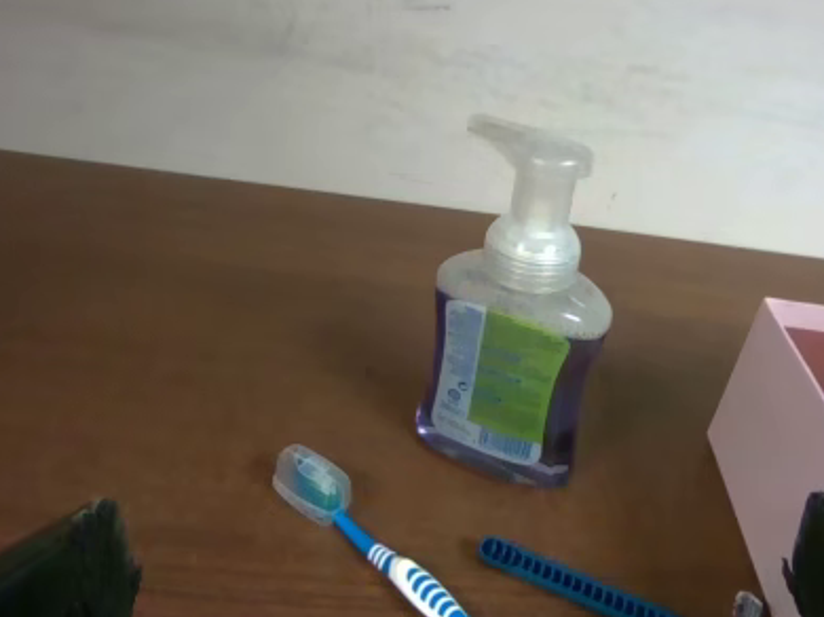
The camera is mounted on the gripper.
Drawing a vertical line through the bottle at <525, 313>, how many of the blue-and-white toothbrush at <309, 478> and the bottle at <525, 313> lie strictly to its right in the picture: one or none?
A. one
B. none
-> B.
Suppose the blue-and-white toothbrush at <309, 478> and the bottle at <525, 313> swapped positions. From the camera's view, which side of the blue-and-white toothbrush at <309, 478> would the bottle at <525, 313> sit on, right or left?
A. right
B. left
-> B.
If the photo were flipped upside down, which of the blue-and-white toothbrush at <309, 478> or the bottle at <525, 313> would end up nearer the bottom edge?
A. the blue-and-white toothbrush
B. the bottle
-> B.
